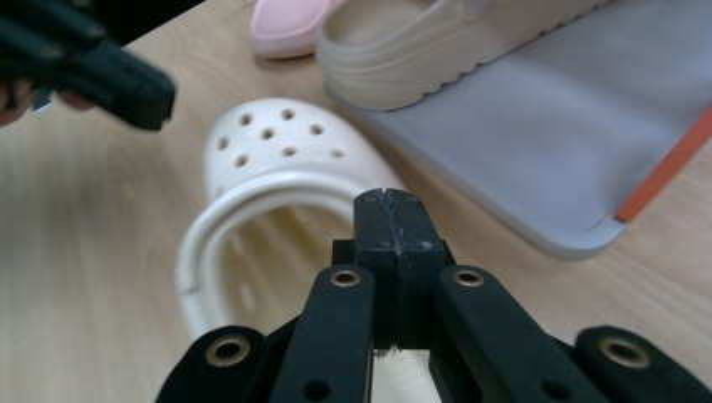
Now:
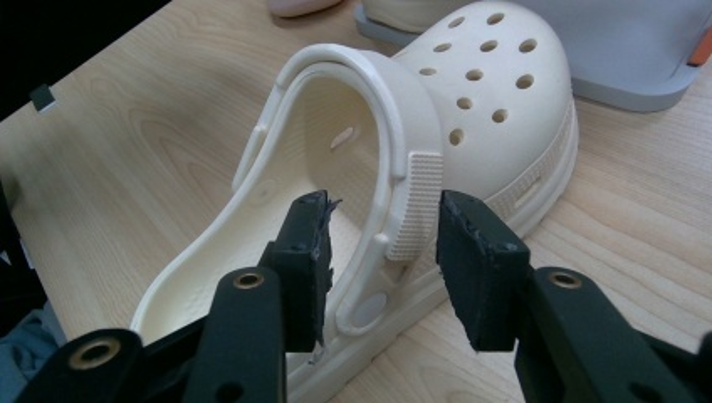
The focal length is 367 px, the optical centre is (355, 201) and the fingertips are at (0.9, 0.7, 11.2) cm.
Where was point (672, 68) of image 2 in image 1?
[597, 218]
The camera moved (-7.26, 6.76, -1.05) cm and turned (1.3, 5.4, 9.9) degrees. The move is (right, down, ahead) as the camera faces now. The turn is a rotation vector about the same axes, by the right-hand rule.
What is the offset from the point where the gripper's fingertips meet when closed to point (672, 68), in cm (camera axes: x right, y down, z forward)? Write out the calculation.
In image 1: (597, 218)
Lens distortion: small
Without the rotation = (597, 218) rotated by (-1.3, -5.4, -9.9) degrees = (550, 188)
Parallax in x = 550 − 672 = -122 px
Pixels from centre = 550 − 355 = 195 px
Depth = (focal length × move right − pixels from centre × move ahead) ÷ parallax = (367 × (-7.26) − 195 × (-1.05)) ÷ (-122) = (-2664.42 − (-204.75)) ÷ (-122) = -2459.67 ÷ (-122) = 20.2 cm
Right of the camera ≈ 17.7 cm
Down from the camera ≈ -7.4 cm
Offset = (right, down, depth) − fingertips = (17.7, -7.4, 20.2) − (0.9, 0.7, 11.2) = (16.8, -8.1, 9.0) cm
Between the fingers? no
